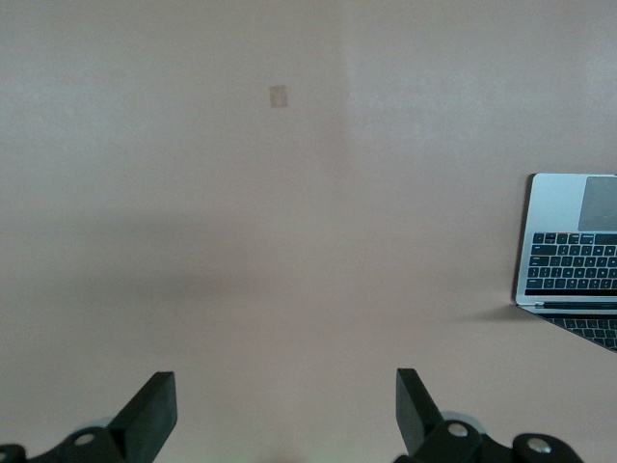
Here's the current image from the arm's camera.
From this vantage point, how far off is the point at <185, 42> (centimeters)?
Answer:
50.8 centimeters
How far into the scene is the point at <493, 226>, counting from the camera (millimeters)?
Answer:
574 millimeters
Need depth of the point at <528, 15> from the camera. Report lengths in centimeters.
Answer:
51.2 centimeters
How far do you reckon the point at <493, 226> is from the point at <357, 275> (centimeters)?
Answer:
22.3 centimeters
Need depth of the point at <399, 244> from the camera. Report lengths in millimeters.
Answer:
576 millimeters
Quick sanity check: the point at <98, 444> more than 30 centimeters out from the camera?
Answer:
no
